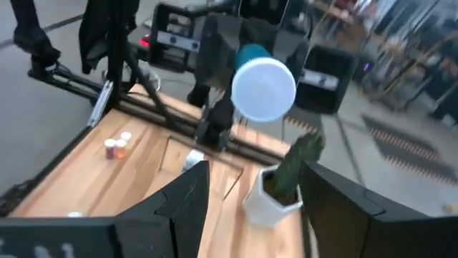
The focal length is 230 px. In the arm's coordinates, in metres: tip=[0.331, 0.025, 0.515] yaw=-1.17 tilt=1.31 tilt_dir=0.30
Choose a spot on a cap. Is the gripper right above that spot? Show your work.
Cap: at (264, 89)
Spot straight below the gripper: below the image
Gap right in the image: about -0.009 m
Gap up in the image: about 0.014 m
Image right, in the arm's axes = (cos(yaw), sin(yaw)) = (cos(-1.17), sin(-1.17)) = (0.390, -0.921)
Image up, in the arm's axes = (-sin(yaw), cos(yaw)) = (0.921, 0.390)
Move = gap right * image right + gap up * image up = -0.009 * (0.390, -0.921) + 0.014 * (0.921, 0.390) = (0.009, 0.014) m
Target = tip + move = (0.331, 0.025) + (0.009, 0.014) = (0.340, 0.039) m
Distance to move = sqrt(0.009^2 + 0.014^2) = 0.017 m
Lined up (within 0.02 m)? 0.017 < 0.02, so yes
